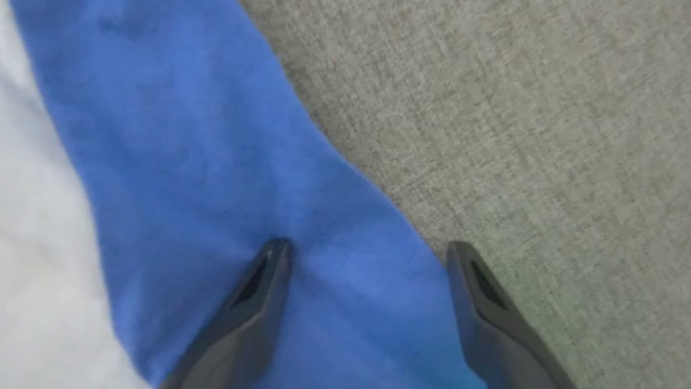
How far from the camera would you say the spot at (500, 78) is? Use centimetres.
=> I'd say 9.7 centimetres.
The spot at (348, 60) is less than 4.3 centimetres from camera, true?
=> no
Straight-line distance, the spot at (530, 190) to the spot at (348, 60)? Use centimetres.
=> My estimate is 5.2 centimetres.
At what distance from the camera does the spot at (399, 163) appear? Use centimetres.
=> It's about 9.4 centimetres away.
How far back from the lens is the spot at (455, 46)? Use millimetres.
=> That's 98 millimetres.
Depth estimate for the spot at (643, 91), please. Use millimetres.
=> Estimated at 99 millimetres.
